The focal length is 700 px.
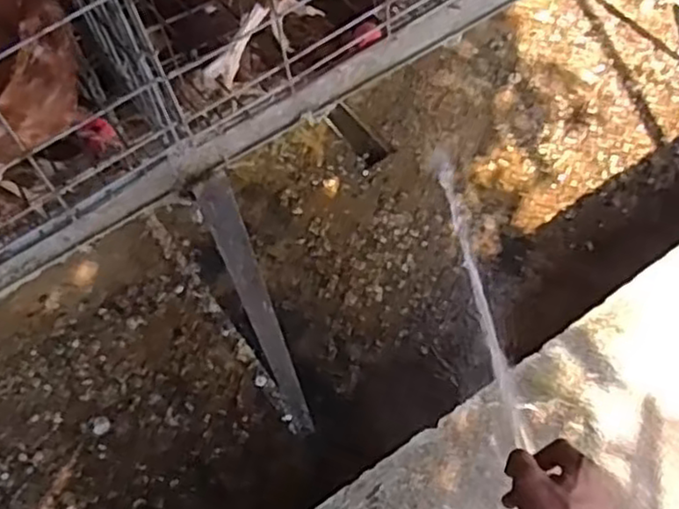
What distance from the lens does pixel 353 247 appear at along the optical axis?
218.0 cm

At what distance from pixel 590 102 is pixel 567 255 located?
2.113 ft

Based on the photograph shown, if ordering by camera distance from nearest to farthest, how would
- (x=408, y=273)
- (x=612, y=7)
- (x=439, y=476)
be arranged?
(x=439, y=476) < (x=408, y=273) < (x=612, y=7)

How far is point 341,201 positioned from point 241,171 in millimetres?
365

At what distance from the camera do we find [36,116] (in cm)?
53.5

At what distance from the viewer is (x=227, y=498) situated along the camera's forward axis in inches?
69.46

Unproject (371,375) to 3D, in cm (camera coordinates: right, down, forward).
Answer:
(8.6, 32.9, 192.2)

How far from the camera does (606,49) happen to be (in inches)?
99.04

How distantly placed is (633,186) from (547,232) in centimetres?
31.5

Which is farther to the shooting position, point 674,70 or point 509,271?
point 674,70

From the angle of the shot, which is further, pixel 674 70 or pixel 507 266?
pixel 674 70

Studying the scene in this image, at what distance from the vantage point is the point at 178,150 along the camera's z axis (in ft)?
1.834

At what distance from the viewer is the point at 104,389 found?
1.952 meters

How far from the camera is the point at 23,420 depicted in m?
1.913

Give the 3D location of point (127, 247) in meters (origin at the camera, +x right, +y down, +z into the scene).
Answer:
(-0.669, -0.024, 2.216)

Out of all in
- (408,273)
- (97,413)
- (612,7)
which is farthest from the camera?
(612,7)

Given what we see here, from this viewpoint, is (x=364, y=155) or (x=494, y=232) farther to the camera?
(x=364, y=155)

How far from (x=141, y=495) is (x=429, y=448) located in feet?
2.670

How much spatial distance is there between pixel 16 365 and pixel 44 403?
0.168 m

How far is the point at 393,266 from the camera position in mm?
2118

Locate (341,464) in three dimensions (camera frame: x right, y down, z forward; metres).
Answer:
(0.005, 0.549, 1.841)

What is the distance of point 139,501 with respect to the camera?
175.8 cm

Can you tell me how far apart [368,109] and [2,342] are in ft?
4.691
